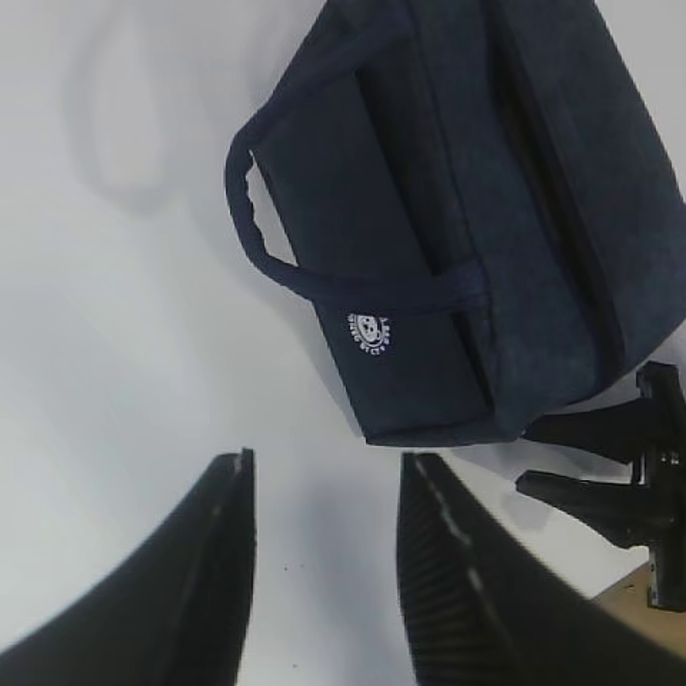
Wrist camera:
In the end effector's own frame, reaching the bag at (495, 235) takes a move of 68mm right, 6mm up and 179mm forward.
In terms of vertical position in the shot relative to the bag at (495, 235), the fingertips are further down.
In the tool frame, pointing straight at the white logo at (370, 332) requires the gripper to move down.
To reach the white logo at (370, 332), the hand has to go right.
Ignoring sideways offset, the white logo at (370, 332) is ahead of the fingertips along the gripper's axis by 221mm.
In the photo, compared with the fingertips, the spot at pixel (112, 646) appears lower.
